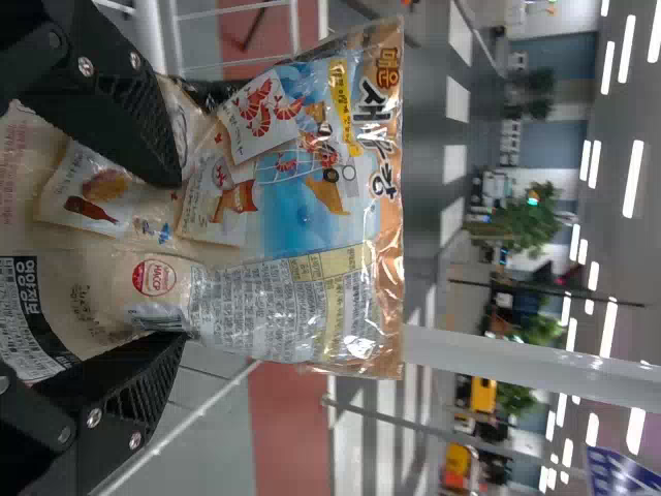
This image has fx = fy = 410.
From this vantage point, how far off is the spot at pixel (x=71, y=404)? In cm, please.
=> 11.0 centimeters
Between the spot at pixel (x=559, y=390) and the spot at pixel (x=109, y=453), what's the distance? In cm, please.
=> 18.0 centimeters
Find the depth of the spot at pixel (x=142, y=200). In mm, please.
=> 153 millimeters
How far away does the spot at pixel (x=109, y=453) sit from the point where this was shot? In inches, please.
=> 4.8 inches
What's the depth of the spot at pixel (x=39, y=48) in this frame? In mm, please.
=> 89 millimeters
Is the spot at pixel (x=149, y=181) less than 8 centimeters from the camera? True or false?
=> False
